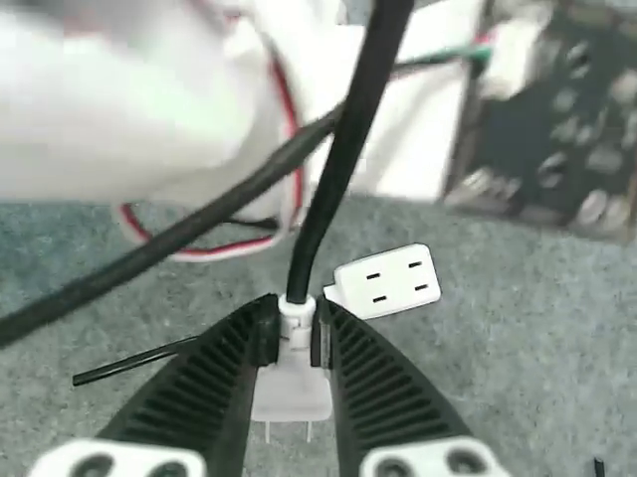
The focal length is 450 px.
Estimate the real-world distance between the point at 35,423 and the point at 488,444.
around 237 mm

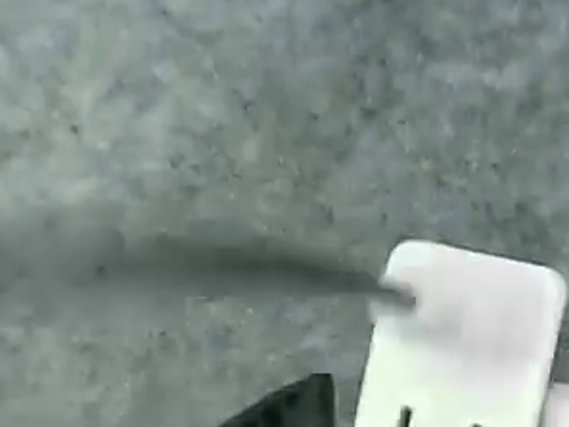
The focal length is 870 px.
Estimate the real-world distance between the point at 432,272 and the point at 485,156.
around 28 mm

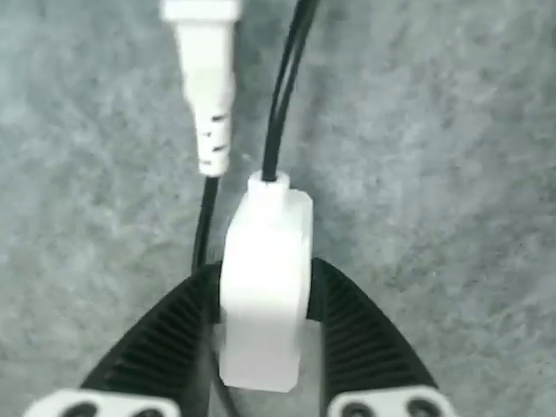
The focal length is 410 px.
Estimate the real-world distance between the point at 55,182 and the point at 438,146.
around 109 mm

